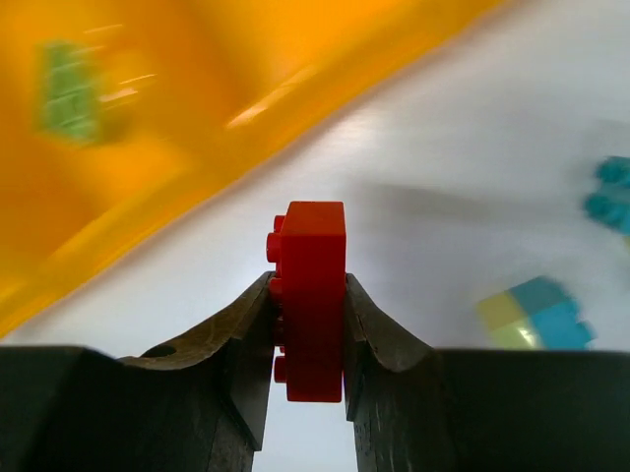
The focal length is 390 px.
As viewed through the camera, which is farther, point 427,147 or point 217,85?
point 427,147

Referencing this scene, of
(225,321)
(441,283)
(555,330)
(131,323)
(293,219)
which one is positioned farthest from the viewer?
(131,323)

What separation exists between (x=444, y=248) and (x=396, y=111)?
3.05 inches

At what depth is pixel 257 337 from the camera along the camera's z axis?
0.330ft

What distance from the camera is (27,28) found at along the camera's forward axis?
21.8 centimetres

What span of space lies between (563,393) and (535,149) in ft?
0.620

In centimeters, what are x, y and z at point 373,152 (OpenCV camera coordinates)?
(2.6, -4.3, 20.5)

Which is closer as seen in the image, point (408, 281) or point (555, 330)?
point (555, 330)

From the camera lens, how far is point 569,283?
20.4cm

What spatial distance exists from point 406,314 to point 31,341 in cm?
27.4

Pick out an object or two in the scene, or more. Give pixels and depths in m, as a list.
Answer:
- red brick [313, 295]: 0.116 m

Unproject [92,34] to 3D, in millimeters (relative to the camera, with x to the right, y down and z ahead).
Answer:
(-129, -110, 212)

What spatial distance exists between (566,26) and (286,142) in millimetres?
139

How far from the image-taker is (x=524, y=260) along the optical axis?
0.673 feet

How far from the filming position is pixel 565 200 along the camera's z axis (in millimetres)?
194

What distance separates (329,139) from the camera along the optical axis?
8.17 inches

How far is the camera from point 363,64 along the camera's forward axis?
159 mm

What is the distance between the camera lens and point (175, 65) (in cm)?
14.6
